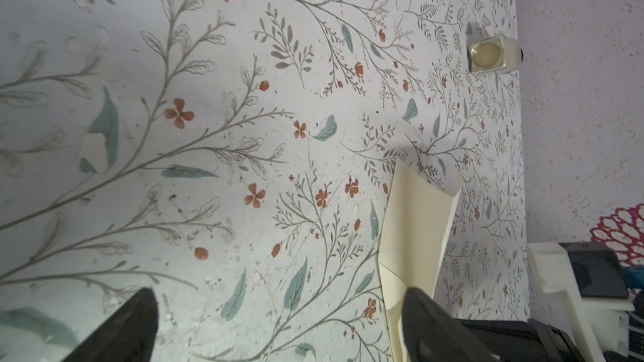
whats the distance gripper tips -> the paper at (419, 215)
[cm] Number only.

20.9

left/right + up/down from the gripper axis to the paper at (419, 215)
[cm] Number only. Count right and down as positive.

[13.0, 8.4]

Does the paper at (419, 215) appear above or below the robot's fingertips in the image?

above

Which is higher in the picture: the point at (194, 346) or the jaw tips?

the jaw tips

